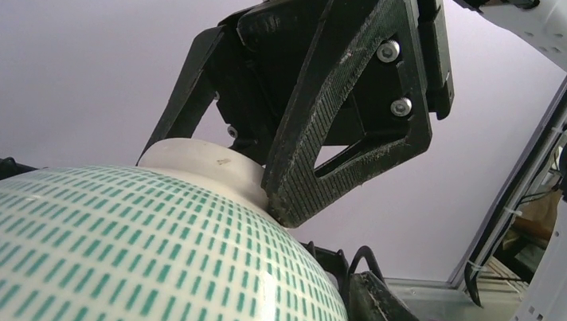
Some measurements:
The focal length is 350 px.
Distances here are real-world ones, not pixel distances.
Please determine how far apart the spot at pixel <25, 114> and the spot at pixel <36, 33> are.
97 millimetres.
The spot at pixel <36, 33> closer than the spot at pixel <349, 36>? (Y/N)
N.
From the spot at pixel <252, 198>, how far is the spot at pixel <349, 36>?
52 millimetres.
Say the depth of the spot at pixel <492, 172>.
696 millimetres.
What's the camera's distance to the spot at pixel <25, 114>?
418 millimetres.
